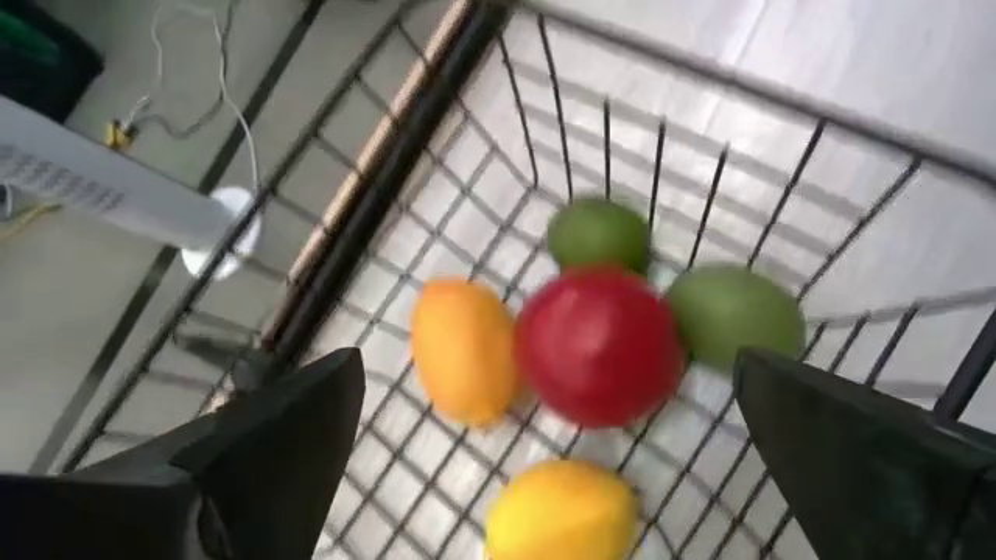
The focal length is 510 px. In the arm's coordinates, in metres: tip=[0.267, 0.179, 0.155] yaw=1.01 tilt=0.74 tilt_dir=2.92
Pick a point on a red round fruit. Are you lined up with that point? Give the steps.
Red round fruit: pixel (599, 346)
Where the gripper would land, going straight down: (605, 413)
Error right in the image ≈ 0.002 m
Error up in the image ≈ 0.026 m
Image right, in the arm's axes = (cos(yaw), sin(yaw)) = (cos(1.01), sin(1.01)) = (0.532, 0.847)
Image up, in the arm's axes = (-sin(yaw), cos(yaw)) = (-0.847, 0.532)
Move = error right × image right + error up × image up = 0.002 × (0.532, 0.847) + 0.026 × (-0.847, 0.532) = (-0.021, 0.016) m
Target = tip + move = (0.267, 0.179) + (-0.021, 0.016) = (0.246, 0.195) m
Distance to move = √((-0.021)² + 0.016²) = 0.026 m
Lined up (within 0.02 m)? 0.026 ≥ 0.02, so no
